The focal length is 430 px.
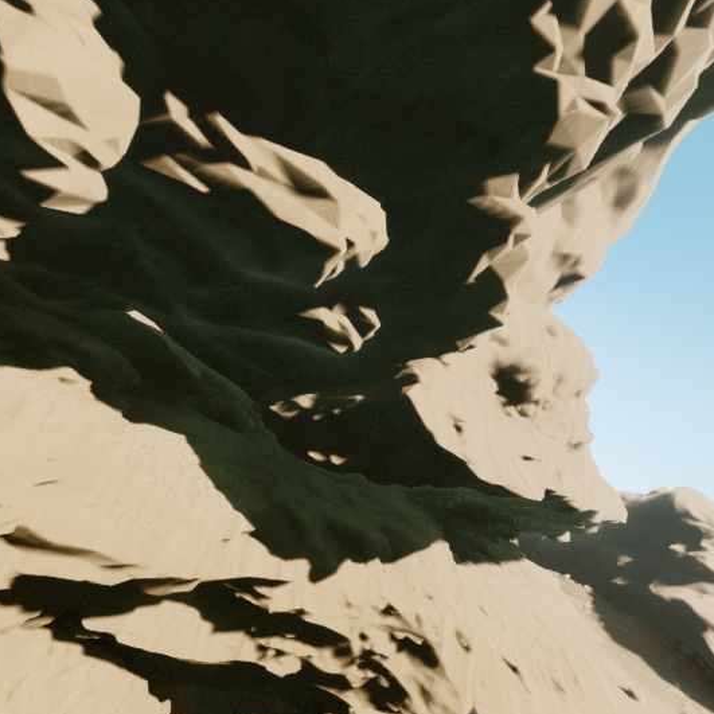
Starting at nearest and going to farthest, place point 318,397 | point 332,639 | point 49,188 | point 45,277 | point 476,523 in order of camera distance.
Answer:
point 49,188 → point 45,277 → point 332,639 → point 318,397 → point 476,523

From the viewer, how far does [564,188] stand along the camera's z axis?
1984 cm

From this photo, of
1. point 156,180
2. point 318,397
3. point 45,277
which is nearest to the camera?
point 156,180

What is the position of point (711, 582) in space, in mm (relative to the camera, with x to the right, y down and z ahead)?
(43727, 27941, 55324)

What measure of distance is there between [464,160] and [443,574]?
1679 cm

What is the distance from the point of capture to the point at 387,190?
49.4 feet

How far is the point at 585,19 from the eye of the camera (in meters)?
13.1

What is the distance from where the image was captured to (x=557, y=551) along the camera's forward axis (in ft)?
228

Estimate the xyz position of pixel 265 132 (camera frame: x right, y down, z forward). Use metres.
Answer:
(-2.77, -6.73, 12.79)

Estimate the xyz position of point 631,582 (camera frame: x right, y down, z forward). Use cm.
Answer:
(3604, 2983, 5855)

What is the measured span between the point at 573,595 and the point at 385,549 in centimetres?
5288

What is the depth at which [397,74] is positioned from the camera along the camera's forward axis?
13895 millimetres

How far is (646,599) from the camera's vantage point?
184 feet

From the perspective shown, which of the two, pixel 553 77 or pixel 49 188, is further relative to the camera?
pixel 553 77

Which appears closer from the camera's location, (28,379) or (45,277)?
(28,379)

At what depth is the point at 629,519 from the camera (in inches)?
2805

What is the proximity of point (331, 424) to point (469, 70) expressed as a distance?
42.4 feet

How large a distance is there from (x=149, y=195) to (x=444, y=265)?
10.4 meters

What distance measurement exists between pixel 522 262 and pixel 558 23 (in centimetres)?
754

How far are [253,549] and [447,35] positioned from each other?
1718 cm

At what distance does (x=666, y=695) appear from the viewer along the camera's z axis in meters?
41.8

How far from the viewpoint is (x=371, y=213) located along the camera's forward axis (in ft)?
41.3

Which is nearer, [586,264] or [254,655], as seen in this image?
[254,655]
